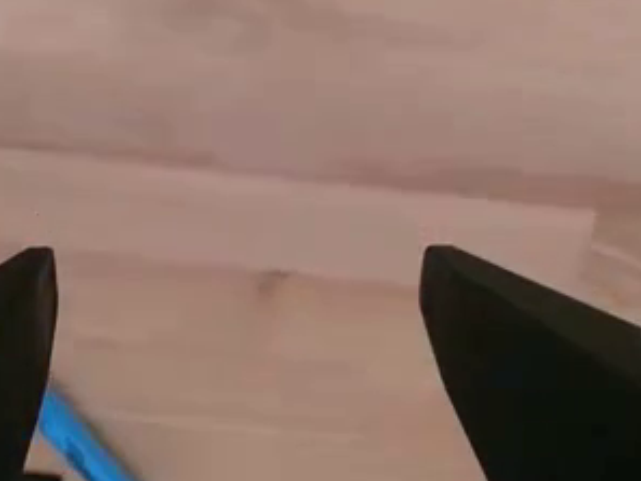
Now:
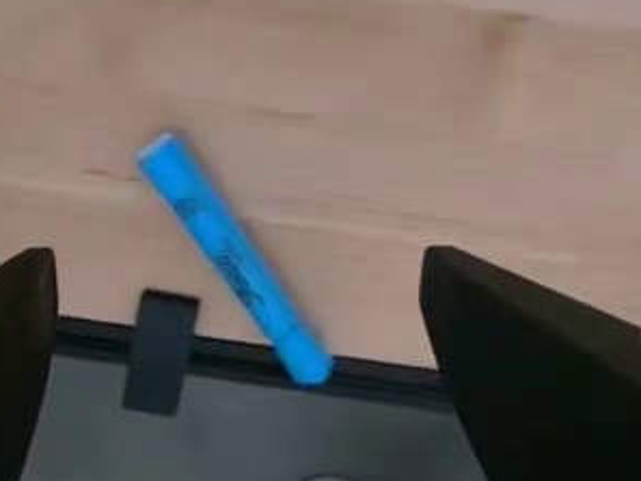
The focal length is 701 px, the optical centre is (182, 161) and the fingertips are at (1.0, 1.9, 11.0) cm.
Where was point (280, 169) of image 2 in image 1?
[114, 380]
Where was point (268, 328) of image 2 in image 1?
out of view
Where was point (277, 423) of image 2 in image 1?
out of view
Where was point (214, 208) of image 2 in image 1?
[61, 415]
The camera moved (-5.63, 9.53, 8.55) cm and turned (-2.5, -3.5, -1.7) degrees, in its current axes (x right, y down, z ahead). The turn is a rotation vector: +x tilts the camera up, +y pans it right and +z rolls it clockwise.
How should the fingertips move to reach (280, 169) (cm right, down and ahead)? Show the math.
In image 1: (114, 380)
Lens distortion: small
Without the rotation = (114, 380) rotated by (2.5, 3.5, 1.7) degrees = (152, 345)
Shift in y = 345 - 169 = 176 px
Pixels from centre = 345 - 161 = 184 px
Depth = (focal length × move down - pixels from centre × move ahead) / shift = (701 × 9.53 - 184 × 8.55) / 176 = (6680.53 - 1573.2) / 176 = 5107.33 / 176 = 29.0 cm
Right of the camera = (x - centre x) × depth / focal length = (280 - 182) × 29.0 / 701 = 4.1 cm
Down from the camera = (y - centre y) × depth / focal length = (169 - 161) × 29.0 / 701 = 0.3 cm
From the fingertips = (right, down, depth) - fingertips = (4.1, 0.3, 29.0) - (1.0, 1.9, 11.0) = (3.1, -1.6, 18.0) cm
Between the fingers? no
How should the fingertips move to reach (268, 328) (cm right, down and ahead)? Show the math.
In image 1: out of view, so can't triangulate
Depth by eye ≈ 30.2 cm
Right of the camera = (x - centre x) × depth / focal length = (268 - 182) × 30.2 / 701 = 3.7 cm
Down from the camera = (y - centre y) × depth / focal length = (328 - 161) × 30.2 / 701 = 7.2 cm
From the fingertips = (right, down, depth) - fingertips = (3.7, 7.2, 30.2) - (1.0, 1.9, 11.0) = (2.7, 5.3, 19.2) cm
Between the fingers? no
